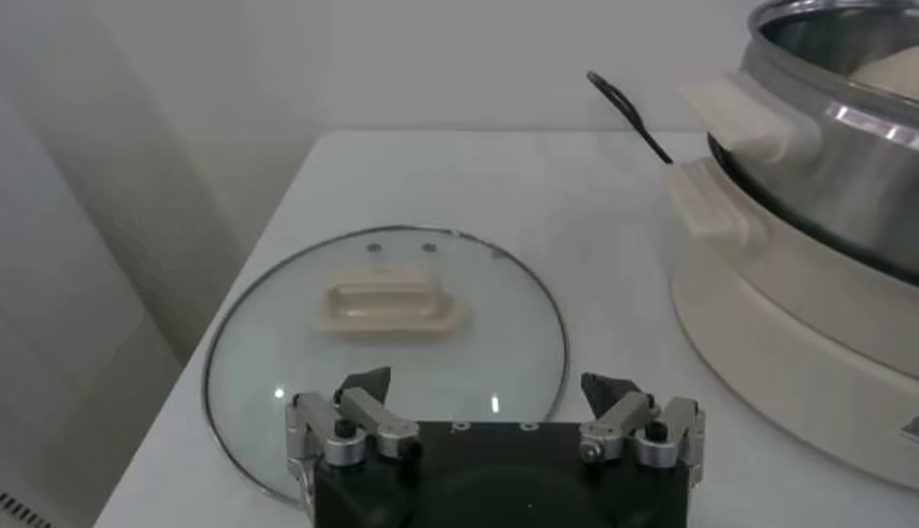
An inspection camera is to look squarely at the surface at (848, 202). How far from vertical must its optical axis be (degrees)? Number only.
89
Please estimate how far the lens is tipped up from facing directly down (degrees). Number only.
48
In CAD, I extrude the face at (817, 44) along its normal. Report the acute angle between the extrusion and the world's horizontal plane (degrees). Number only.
22
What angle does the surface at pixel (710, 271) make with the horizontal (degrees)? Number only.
86
